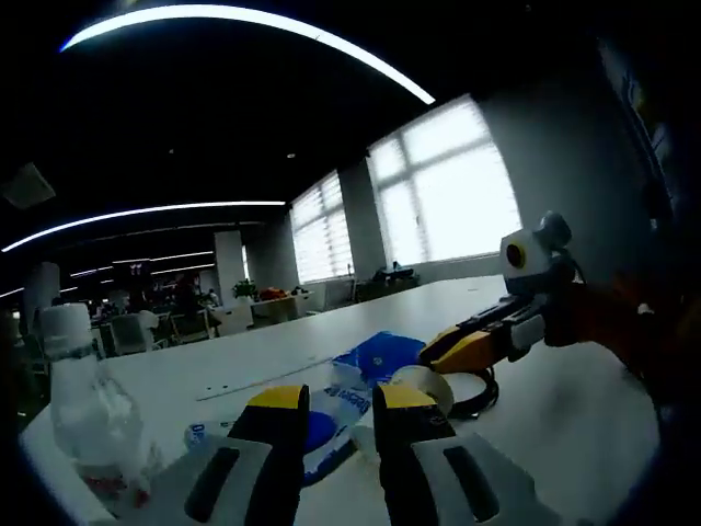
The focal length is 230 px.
(1) Find the real distance, not the image one, between point (355, 297) and point (364, 163).
Solution: about 6 feet
(2) Tell me how far into the scene point (399, 311) sits, measured from the camera.
Solution: about 3 feet
(3) Between point (528, 362) and point (397, 255), which is nearer the lens?
Solution: point (528, 362)
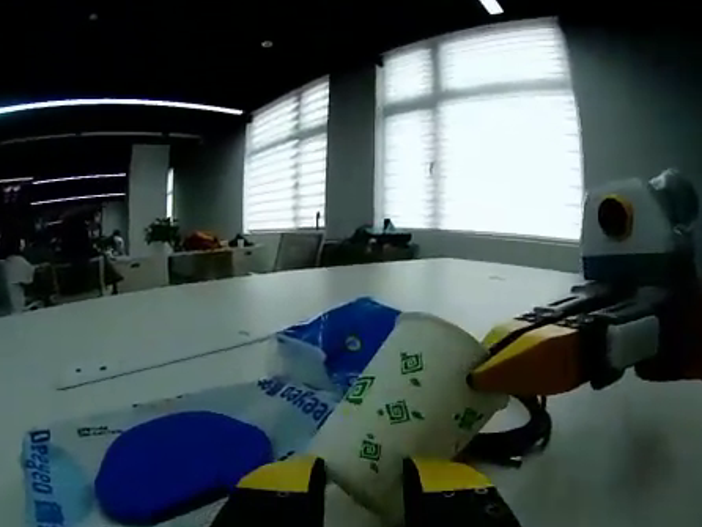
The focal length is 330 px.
(4) Find the real distance, not the image one, between point (285, 92) and point (386, 230).
Solution: about 9 feet
(5) Tell me how far into the scene point (472, 172) sits, measured from the camera.
Solution: about 8 feet
(6) Between point (386, 230) and point (255, 416), which is nearer the lens?
Solution: point (255, 416)
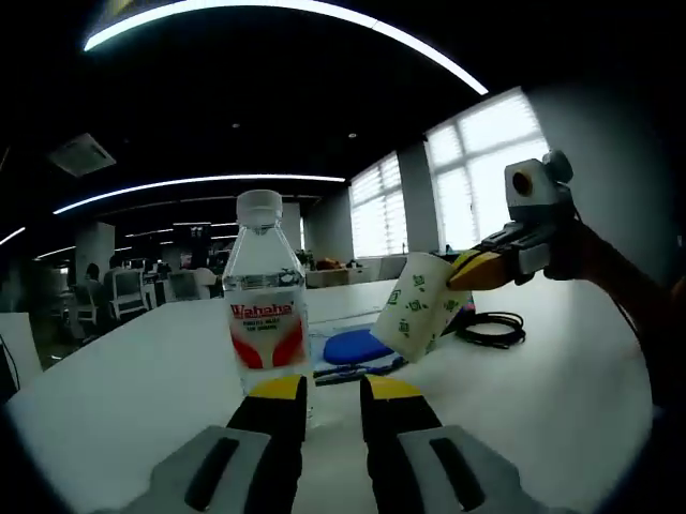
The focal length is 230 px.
(7) Find the real distance, not the image one, between point (205, 286) and point (492, 338).
Solution: about 9 feet
(8) Tell me how far into the scene point (429, 220) sits, measured from the camera.
Solution: about 10 feet
(9) Between point (266, 317) and point (492, 338), which is nearer the lens?
Solution: point (266, 317)
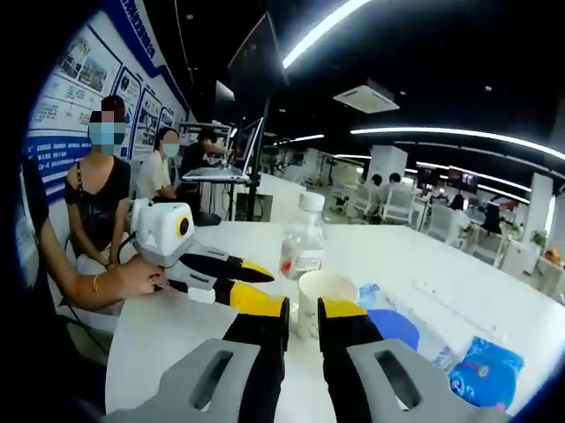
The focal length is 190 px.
(10) Find the real distance, not the image one, between point (256, 159) and point (417, 213).
Solution: about 11 feet
(11) Tell me how far into the scene point (449, 177) sits, measured from the camera.
Solution: about 8 feet
(12) Between point (417, 213) and point (256, 159), which is nearer the lens?
Solution: point (256, 159)
